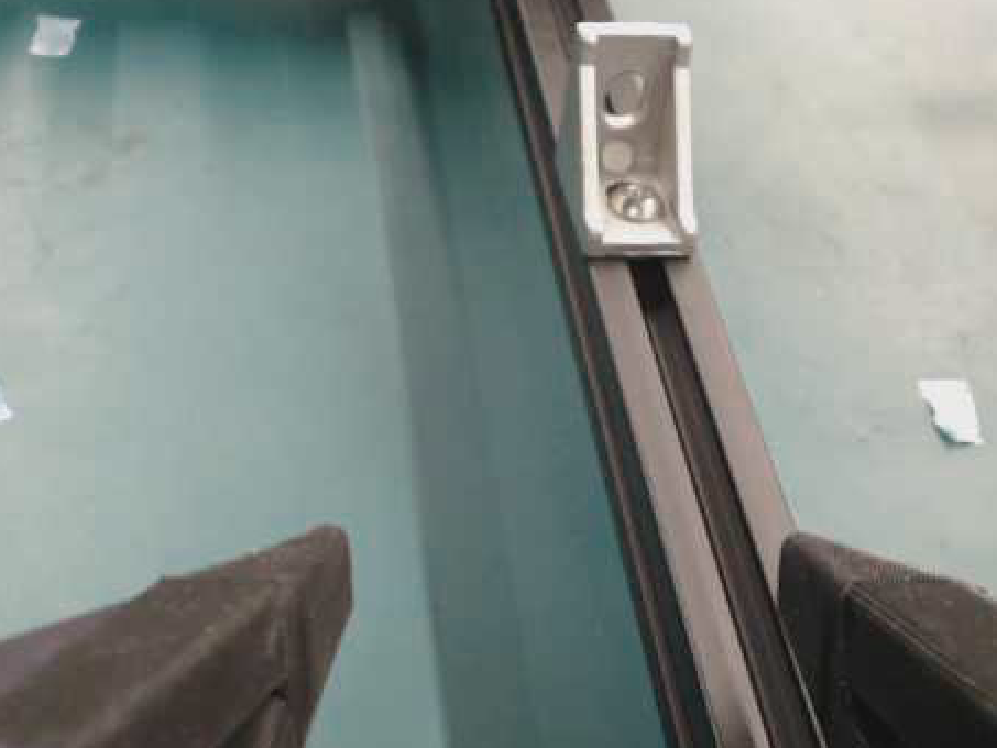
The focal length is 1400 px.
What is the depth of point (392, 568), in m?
0.228
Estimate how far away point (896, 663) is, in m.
0.121
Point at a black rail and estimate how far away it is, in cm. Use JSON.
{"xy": [674, 491], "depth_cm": 19.5}
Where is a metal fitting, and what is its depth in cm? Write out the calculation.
Location: (639, 135)
Endpoints: (560, 139), (689, 139)
Size in pixels = 689 − 560 = 129 px
True size ≈ 2.2 cm
Depth = focal length × true size ÷ size in pixels = 1400 × 2.2 ÷ 129 = 23.9 cm
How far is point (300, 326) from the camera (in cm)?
26.6
